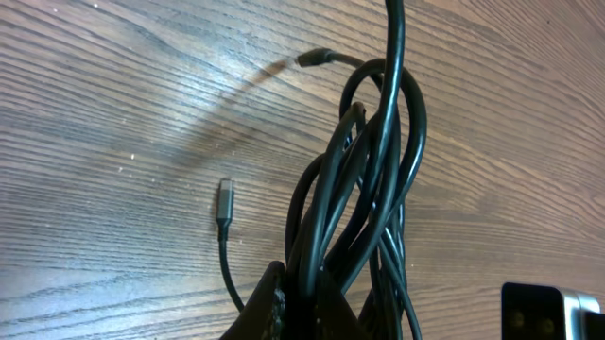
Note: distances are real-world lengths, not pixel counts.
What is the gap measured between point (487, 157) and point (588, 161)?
0.795 feet

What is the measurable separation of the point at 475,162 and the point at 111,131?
1.138ft

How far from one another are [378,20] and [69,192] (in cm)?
25.6

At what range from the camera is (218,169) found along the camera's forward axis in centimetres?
22.0

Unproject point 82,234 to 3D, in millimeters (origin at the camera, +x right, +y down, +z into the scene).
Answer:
(-139, 40, 191)

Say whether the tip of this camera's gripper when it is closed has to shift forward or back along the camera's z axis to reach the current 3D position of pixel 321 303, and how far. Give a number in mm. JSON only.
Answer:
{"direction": "back", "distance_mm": 28}

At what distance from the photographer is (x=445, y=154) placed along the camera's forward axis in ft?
1.047

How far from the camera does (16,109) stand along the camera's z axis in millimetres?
166

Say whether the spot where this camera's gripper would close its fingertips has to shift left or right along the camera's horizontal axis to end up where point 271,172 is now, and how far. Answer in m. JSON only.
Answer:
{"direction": "left", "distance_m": 0.024}

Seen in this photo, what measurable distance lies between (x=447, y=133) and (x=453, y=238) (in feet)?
0.406

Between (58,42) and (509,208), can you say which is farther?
(509,208)

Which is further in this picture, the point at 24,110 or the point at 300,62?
the point at 300,62

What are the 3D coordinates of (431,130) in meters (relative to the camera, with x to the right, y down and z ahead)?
(0.127, -0.040, 0.304)

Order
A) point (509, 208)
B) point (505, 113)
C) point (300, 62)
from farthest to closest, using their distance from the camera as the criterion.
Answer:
point (509, 208)
point (505, 113)
point (300, 62)

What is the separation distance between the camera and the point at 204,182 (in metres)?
0.217

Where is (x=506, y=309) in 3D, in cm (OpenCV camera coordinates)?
(12.5, 8.5, 18.7)

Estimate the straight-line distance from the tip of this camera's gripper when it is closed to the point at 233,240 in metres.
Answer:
0.150

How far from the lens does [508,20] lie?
1.059ft

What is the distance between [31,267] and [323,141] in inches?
8.27

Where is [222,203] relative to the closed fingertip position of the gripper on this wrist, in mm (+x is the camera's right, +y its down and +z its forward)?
(-58, -10, 130)

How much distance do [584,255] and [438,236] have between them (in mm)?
371

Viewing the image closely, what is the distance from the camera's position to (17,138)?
0.169 m

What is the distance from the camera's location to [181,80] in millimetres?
199

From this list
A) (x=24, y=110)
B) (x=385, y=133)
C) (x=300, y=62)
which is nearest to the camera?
(x=385, y=133)

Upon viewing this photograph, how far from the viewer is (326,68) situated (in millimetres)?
242

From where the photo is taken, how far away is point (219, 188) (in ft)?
0.731

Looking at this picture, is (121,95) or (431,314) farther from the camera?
(431,314)
